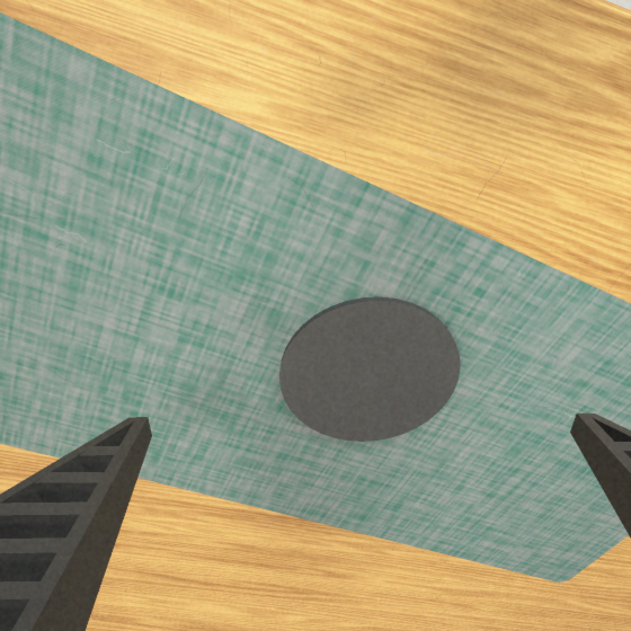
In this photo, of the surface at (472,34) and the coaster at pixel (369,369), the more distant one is the coaster at pixel (369,369).
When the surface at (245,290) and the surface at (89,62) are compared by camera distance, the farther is the surface at (245,290).
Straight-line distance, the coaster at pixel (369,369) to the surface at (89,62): 7.2 inches.
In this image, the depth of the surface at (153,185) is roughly 7.9 inches.
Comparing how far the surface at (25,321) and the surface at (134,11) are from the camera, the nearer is the surface at (134,11).
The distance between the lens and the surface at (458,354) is 9.8 inches.
